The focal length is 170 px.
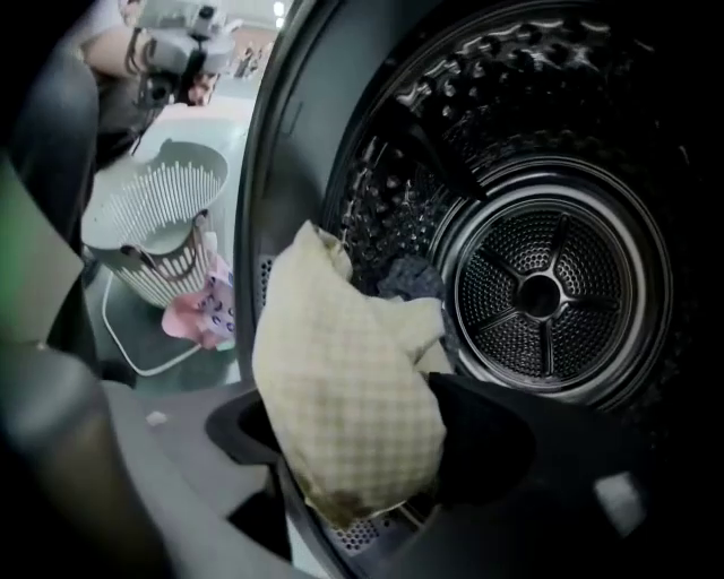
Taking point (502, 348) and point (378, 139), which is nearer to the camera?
point (378, 139)

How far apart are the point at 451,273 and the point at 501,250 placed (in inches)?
5.24

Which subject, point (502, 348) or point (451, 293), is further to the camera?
point (451, 293)

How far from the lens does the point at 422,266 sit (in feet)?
1.20

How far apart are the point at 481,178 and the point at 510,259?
19.2 centimetres

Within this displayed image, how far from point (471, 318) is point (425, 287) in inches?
6.11

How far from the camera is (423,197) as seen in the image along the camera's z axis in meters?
0.34

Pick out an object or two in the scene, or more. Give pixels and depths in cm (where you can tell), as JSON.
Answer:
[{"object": "washing machine", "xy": [542, 294]}, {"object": "cream checked cloth", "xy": [338, 363]}, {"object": "dark garment", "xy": [407, 276], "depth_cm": 36.0}, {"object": "pink cloth", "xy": [197, 311]}]

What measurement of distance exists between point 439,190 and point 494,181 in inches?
5.11

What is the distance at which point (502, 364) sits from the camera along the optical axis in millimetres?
295

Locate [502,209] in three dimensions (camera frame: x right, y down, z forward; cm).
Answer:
(31.2, -17.9, 29.3)

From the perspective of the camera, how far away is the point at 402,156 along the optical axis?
0.782ft

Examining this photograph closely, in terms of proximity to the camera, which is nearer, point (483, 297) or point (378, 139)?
point (378, 139)

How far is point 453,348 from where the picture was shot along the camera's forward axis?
31.4cm

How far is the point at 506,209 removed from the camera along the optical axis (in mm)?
288

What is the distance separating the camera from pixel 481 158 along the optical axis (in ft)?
0.87

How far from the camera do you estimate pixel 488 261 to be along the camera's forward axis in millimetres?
339

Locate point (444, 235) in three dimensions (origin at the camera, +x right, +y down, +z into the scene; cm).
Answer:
(20.7, -13.8, 39.5)
